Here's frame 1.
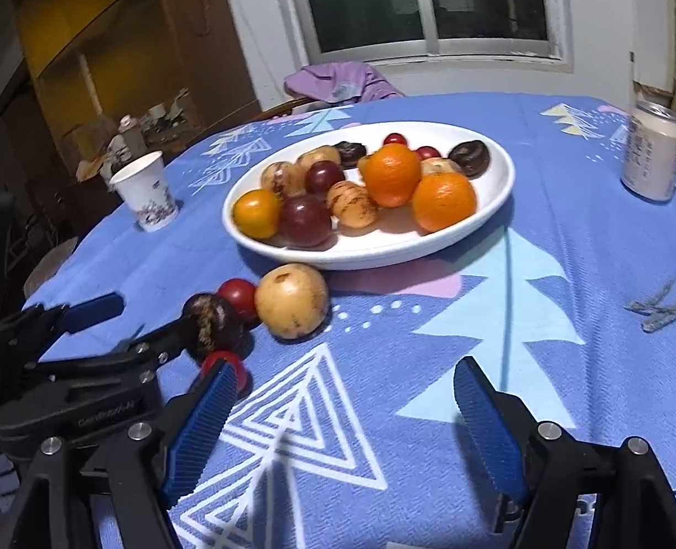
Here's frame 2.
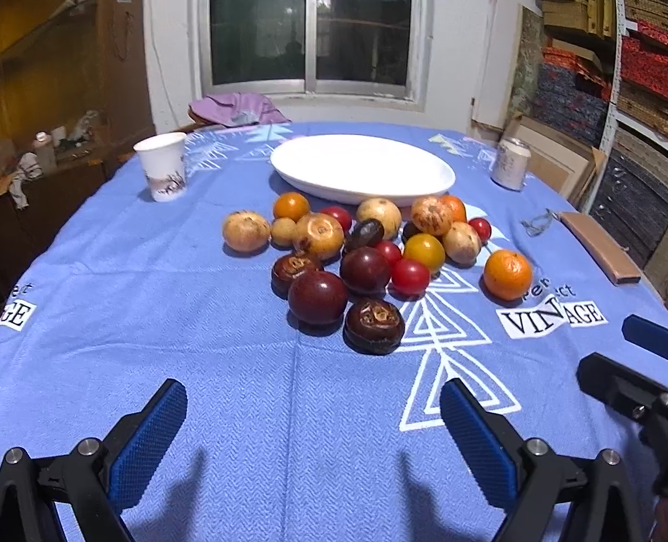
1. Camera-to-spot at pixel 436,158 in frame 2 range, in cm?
44.9 cm
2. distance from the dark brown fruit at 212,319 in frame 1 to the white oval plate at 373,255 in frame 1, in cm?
9.9 cm
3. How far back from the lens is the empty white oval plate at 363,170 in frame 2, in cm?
45.4 cm
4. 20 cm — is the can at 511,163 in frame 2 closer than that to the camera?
Nope
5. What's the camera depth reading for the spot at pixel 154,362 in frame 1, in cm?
14.4 cm
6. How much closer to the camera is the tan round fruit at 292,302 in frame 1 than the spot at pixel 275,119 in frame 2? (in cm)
90.0 cm
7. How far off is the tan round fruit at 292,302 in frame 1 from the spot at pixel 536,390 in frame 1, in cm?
13.9 cm
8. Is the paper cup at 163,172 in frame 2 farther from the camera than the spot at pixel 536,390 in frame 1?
Yep
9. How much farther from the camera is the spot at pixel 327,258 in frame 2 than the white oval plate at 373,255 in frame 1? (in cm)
7.3 cm
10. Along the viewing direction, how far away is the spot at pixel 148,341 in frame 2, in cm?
19.0 cm
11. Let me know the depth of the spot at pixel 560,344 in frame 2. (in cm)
20.4 cm
